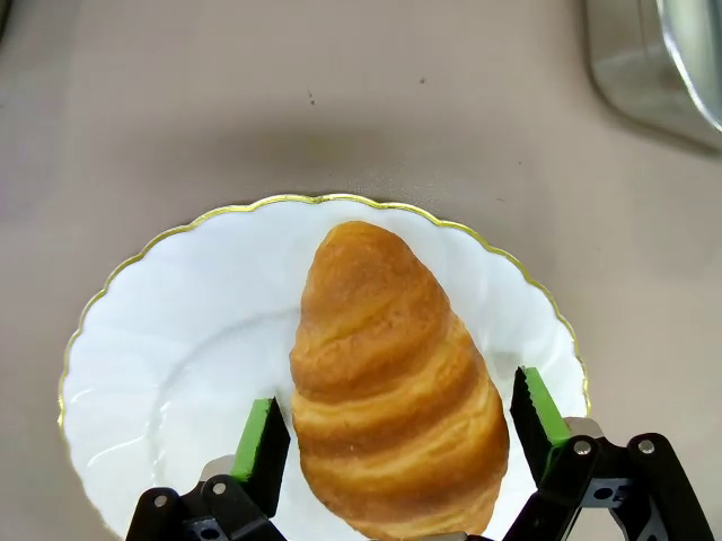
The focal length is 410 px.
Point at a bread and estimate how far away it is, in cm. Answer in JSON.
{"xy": [389, 383], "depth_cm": 10.4}
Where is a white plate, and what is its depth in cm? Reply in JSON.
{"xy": [182, 361], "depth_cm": 13.1}
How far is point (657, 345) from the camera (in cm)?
16.6
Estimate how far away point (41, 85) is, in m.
0.107
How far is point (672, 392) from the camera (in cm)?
17.8
